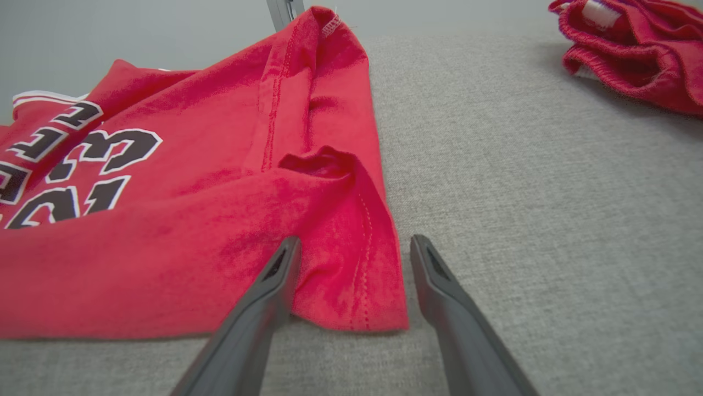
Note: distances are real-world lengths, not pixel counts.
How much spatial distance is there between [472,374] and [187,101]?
242mm

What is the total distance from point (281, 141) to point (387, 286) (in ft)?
0.326

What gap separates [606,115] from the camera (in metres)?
0.153

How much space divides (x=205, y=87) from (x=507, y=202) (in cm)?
22.0

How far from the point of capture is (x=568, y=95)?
6.63 inches

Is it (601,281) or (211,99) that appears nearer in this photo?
(601,281)

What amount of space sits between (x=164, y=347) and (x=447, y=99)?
201mm

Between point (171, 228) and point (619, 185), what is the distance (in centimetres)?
19.6

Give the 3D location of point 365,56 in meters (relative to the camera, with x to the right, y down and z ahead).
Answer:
(0.012, -0.133, 0.219)

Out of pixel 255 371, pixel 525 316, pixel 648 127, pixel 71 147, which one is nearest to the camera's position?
pixel 255 371

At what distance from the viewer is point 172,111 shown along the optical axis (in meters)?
0.198

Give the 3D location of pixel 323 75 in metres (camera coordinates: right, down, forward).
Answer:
(-0.021, -0.111, 0.208)

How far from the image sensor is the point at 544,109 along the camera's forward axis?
16.1 centimetres

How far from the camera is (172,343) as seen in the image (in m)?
0.103

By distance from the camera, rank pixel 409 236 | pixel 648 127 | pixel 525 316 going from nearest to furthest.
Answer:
pixel 525 316 < pixel 409 236 < pixel 648 127

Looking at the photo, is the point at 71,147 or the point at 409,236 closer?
the point at 409,236

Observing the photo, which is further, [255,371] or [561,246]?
[561,246]

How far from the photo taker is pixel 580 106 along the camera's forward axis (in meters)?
0.160

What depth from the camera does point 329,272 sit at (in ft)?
0.343

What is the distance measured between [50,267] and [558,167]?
23.8 centimetres

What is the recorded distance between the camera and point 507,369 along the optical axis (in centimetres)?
5.8

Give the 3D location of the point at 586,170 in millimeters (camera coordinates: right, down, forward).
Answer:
(113, -24, 128)

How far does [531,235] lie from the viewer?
11.0 cm
